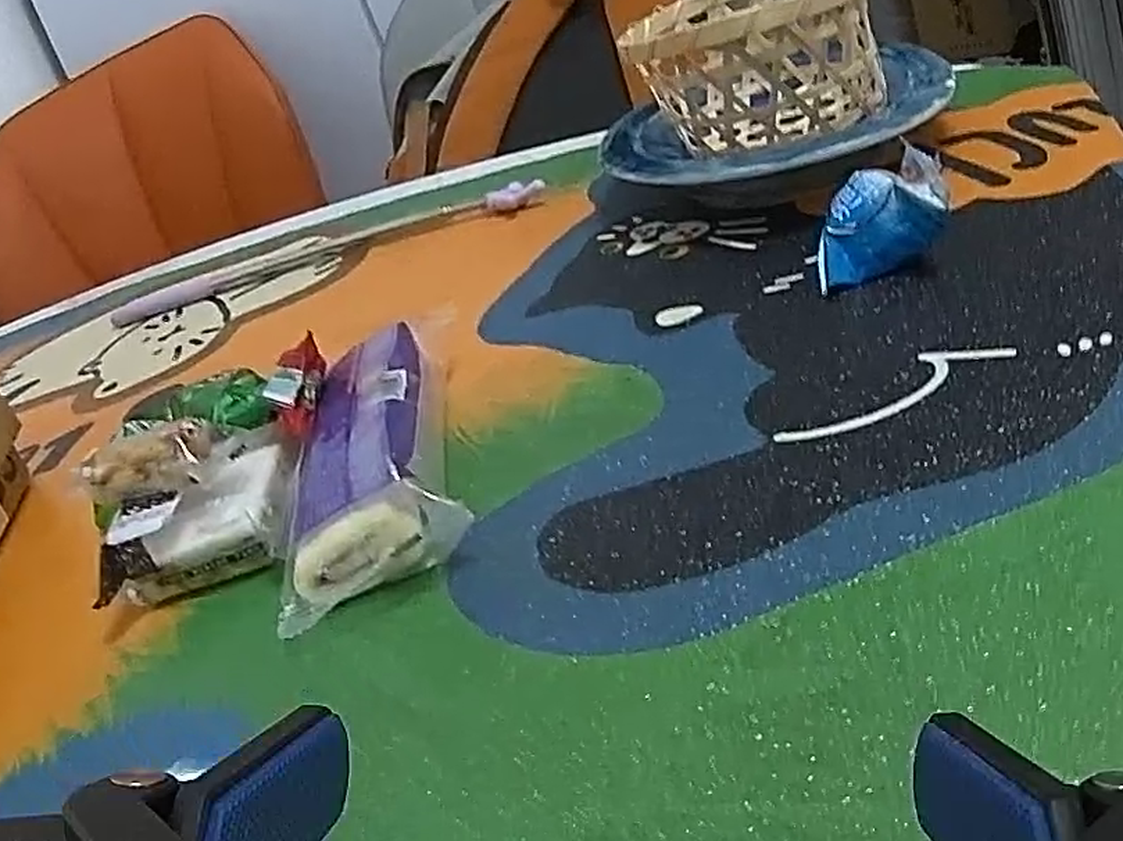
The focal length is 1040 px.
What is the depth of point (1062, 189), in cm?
36.6
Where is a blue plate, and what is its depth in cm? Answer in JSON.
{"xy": [923, 74], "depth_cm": 42.6}
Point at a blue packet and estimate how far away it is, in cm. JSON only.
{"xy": [884, 218], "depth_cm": 33.9}
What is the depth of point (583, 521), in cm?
29.6
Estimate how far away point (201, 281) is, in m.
0.60
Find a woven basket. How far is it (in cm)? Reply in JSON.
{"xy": [761, 61], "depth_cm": 38.9}
